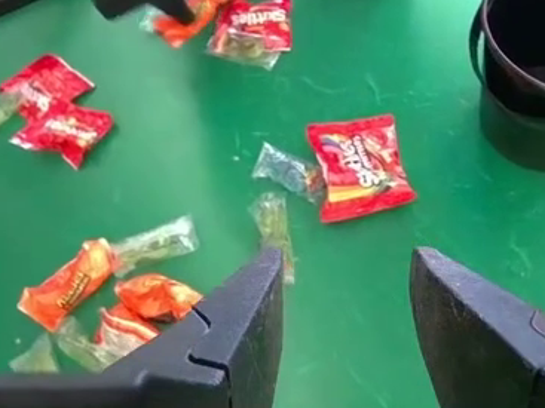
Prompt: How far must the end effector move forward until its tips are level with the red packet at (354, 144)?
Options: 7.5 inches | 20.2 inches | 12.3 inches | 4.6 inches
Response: 12.3 inches

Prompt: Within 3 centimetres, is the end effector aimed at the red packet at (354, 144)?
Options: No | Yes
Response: No

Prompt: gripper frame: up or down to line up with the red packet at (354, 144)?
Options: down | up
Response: down

